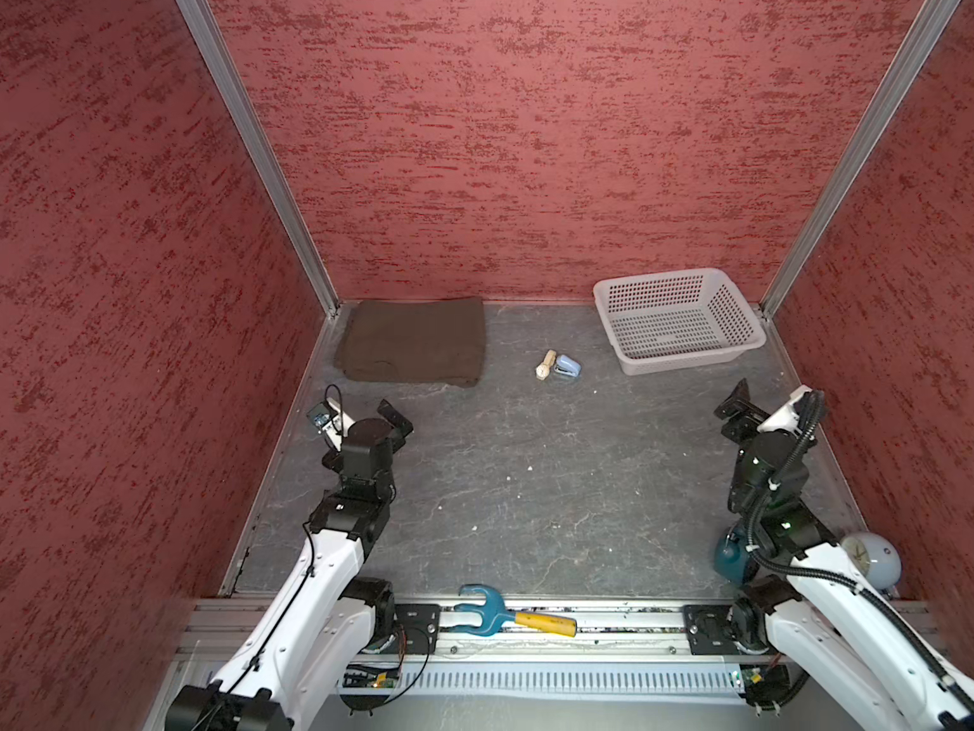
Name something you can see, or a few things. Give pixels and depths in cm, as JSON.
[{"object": "white plastic basket", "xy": [700, 312], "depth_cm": 121.4}, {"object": "blue yellow garden fork", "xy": [499, 618], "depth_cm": 74.8}]
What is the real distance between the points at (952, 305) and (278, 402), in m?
1.292
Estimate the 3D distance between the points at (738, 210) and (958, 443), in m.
0.601
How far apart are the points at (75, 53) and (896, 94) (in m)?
1.264
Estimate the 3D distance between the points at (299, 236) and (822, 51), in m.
1.121
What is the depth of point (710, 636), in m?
0.745
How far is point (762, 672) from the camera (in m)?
0.727
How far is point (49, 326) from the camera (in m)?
0.533
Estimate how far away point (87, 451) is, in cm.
58.1
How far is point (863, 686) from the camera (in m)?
0.517
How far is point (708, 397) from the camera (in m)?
1.063
